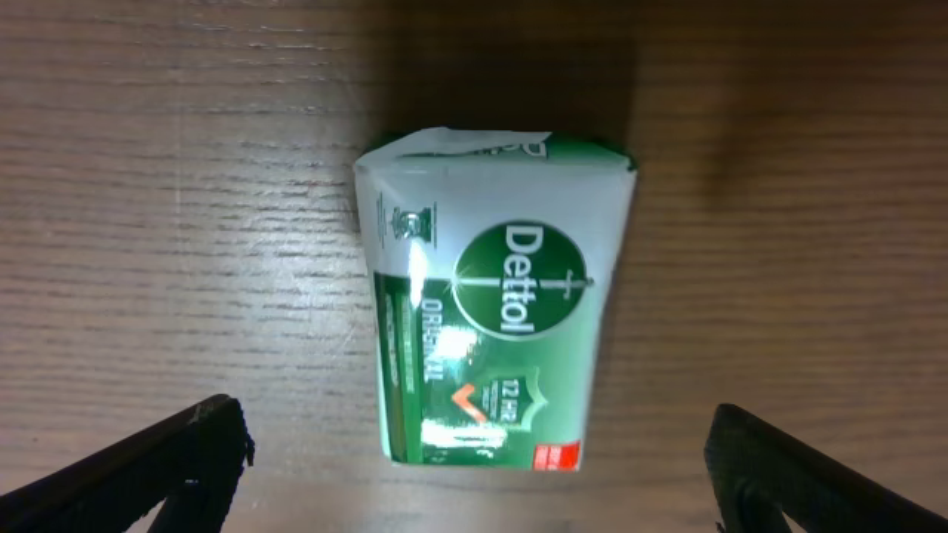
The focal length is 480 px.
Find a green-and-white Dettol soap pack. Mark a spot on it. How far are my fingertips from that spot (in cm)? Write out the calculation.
Where the fingertips would meet: at (468, 440), depth ~ 9.5 cm
Green-and-white Dettol soap pack: at (495, 206), depth ~ 9.2 cm
Ahead = object depth - fingertip depth = 9.2 - 9.5 = -0.3 cm
Right of the fingertips ~ 0.5 cm
Down from the fingertips ~ -4.6 cm
Straight-line distance = sqrt(ahead**2 + right**2 + down**2) = sqrt((-0.3)**2 + 0.5**2 + (-4.6)**2) = 4.6 cm
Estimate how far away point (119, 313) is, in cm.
13.9
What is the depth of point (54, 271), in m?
0.133
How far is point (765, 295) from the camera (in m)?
0.135
